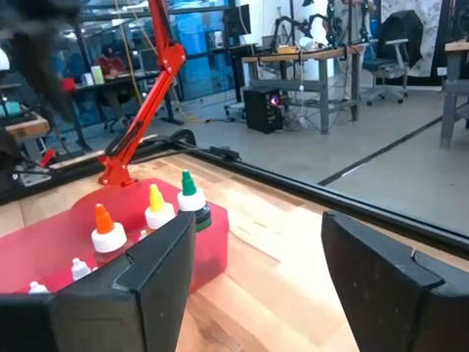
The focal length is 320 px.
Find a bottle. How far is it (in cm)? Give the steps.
Location: (191, 198)
Edge pixels: (182, 177), (203, 229)
Size in the image = √((203 - 182)² + (229 - 177)²) = 56 px
Actual size ≈ 5.6 cm
Distance from the camera = focal length × actual size / size in the image = 320 × 5.6 / 56 = 32.0 cm
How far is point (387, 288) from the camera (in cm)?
6.9
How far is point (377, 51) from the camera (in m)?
3.967
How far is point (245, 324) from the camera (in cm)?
28.7
